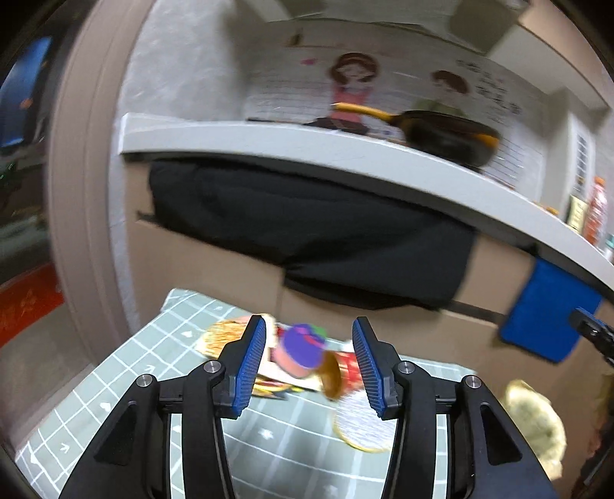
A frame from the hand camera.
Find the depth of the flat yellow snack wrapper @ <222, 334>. Depth: 306 millimetres.
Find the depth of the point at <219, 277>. Depth: 475 millimetres.
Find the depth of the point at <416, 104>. Depth: 702 millimetres.
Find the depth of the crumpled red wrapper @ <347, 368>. Depth: 281 millimetres.
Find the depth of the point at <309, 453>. Depth: 210 millimetres.
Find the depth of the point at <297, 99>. Depth: 818 millimetres.
